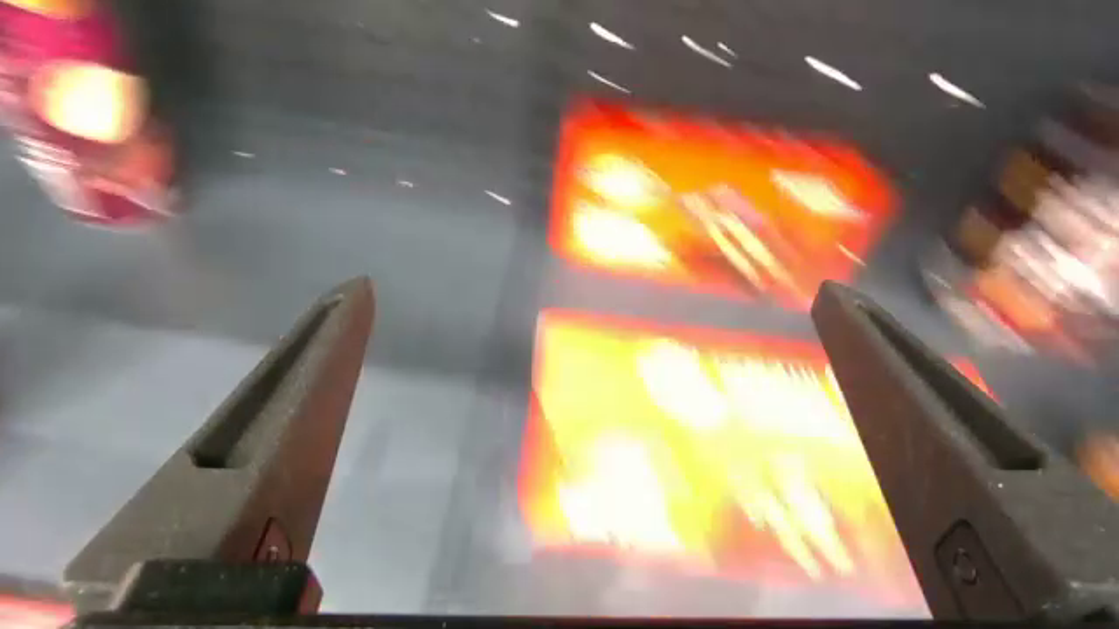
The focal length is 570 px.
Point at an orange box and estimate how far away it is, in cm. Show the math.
Pixel: (712, 207)
Edge pixels: (555, 174), (877, 237)
Apparent size = sqrt((877 - 555)^2 + (237 - 174)^2) = 328 px
True size ≈ 22.2 cm
Depth = focal length * true size / apparent size = 570 * 22.2 / 328 = 38.6 cm
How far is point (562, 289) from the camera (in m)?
0.382
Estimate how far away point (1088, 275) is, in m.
0.342
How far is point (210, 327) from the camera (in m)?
0.334
